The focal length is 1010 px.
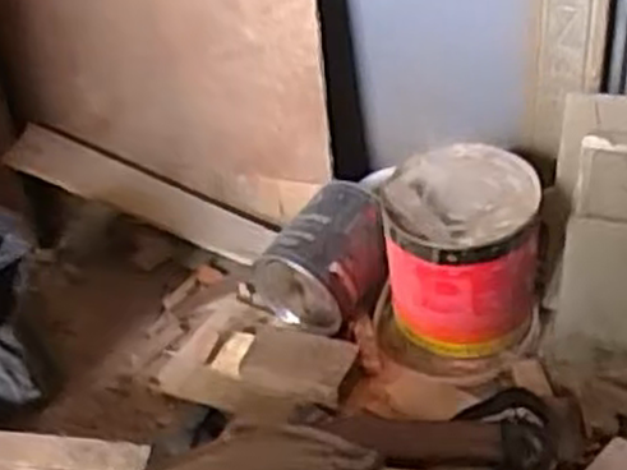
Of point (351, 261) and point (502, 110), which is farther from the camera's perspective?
point (502, 110)

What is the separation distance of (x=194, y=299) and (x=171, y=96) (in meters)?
0.23

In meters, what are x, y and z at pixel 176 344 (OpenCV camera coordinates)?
(-0.140, 0.112, 1.047)

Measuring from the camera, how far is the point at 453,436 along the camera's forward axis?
0.91m

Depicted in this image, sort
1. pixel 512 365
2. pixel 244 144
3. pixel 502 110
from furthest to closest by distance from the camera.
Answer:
1. pixel 502 110
2. pixel 244 144
3. pixel 512 365

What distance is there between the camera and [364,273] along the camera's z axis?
1028mm

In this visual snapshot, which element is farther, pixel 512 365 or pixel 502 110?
pixel 502 110

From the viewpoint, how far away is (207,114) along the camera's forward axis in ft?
3.66

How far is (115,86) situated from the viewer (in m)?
1.15

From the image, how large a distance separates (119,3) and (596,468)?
26.72 inches

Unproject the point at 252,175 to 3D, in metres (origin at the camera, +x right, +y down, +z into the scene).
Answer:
(-0.069, -0.067, 1.135)

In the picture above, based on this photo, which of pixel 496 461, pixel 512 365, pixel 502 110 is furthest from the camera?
pixel 502 110

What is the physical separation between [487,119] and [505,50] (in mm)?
103

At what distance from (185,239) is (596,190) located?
45.4 cm

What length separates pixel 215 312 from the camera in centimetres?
107.1

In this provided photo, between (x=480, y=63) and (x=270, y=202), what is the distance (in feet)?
1.08

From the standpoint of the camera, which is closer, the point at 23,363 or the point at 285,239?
the point at 23,363

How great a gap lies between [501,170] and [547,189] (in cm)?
6.7

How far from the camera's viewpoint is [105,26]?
3.644ft

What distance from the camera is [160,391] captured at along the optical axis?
100.1 cm

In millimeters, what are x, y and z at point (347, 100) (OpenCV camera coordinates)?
(48, -187, 1397)

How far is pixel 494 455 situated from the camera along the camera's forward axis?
0.88 m

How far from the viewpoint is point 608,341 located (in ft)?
3.09
